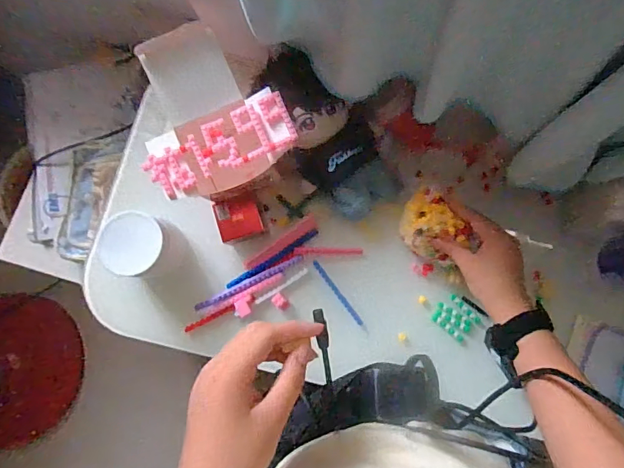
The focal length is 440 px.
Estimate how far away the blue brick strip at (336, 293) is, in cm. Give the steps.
Edges: (313, 260), (364, 328)
Actual span ≈ 11.2 cm
Apparent span = √((364 - 313)² + (328 - 260)²) = 85 px
Distance from the camera = focal length × actual span / apparent span = 440 × 11.2 / 85 = 58.0 cm
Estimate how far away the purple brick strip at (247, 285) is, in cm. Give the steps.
Edges: (194, 310), (301, 256)
Actual span ≈ 15.5 cm
Apparent span = √((301 - 194)² + (310 - 256)²) = 120 px
Distance from the camera = focal length × actual span / apparent span = 440 × 15.5 / 120 = 56.8 cm
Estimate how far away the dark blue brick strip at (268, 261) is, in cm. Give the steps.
Edges: (228, 288), (318, 230)
Actual span ≈ 14.4 cm
Apparent span = √((318 - 228)² + (288 - 230)²) = 107 px
Distance from the camera = focal length × actual span / apparent span = 440 × 14.4 / 107 = 59.2 cm
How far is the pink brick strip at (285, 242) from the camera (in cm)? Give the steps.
Edges: (244, 266), (315, 221)
Actual span ≈ 11.1 cm
Apparent span = √((315 - 244)² + (266 - 221)²) = 84 px
Distance from the camera = focal length × actual span / apparent span = 440 × 11.1 / 84 = 58.1 cm
